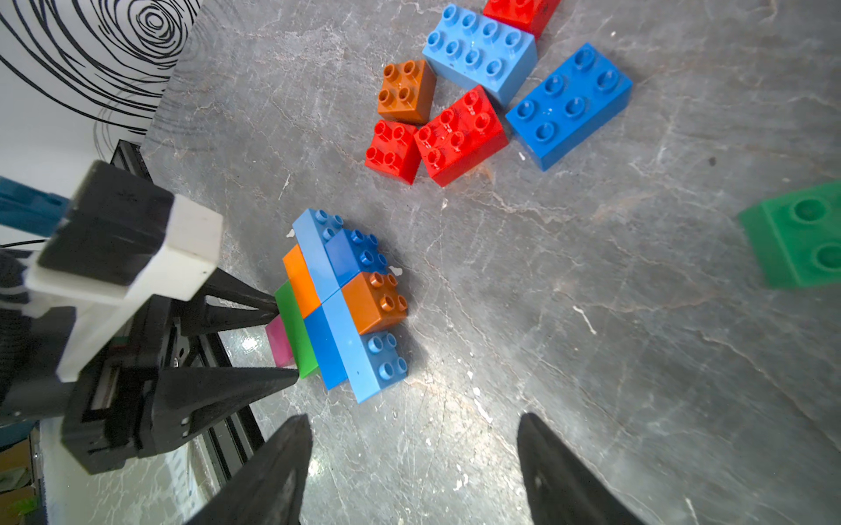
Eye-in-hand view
- TCP correction for the orange square brick at column 407, row 92: Left 0.2 in, then up 3.7 in.
- tool tip to the green brick at column 287, row 305: 6.0 in.
- the orange square brick at column 407, row 92 camera depth: 7.6 in.
